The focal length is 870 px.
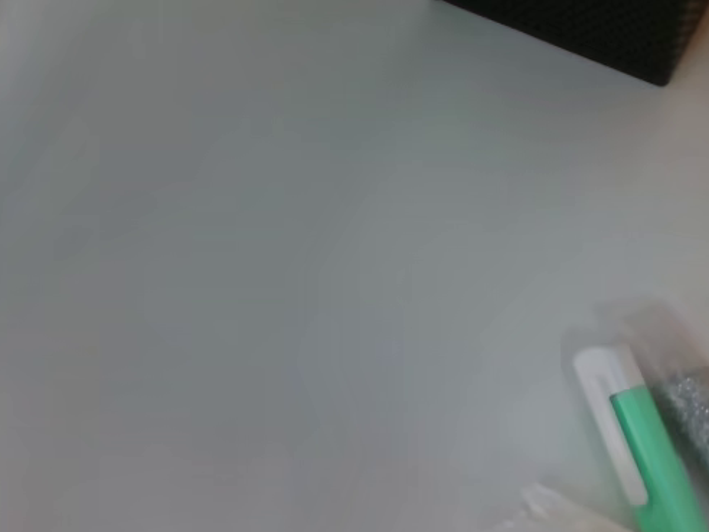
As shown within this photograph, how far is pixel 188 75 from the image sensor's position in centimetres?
26.2

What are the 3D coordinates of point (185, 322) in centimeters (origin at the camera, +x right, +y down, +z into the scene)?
(-4.7, 1.6, 24.5)

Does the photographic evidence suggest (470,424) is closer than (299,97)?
Yes

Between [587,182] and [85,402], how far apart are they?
0.149 metres

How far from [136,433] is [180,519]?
0.087ft

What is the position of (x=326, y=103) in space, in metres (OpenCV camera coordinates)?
(-0.008, -0.047, 0.249)

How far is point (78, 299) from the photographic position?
0.834 feet

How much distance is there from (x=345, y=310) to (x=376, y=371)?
0.73 inches

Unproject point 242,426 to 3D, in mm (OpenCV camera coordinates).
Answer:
(-30, 43, 234)

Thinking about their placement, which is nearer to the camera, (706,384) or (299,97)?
(706,384)

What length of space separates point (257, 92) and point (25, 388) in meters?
0.107

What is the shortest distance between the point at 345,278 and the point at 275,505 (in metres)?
0.061

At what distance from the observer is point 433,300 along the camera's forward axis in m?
0.229

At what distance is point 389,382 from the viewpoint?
0.745 feet

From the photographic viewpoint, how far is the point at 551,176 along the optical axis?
229mm

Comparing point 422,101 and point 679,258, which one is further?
point 422,101

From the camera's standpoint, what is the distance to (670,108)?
0.738 feet

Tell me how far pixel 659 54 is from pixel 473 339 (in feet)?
0.276

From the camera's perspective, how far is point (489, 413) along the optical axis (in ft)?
0.720

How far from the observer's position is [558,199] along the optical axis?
22.7 cm

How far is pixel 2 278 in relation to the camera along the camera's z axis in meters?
0.261
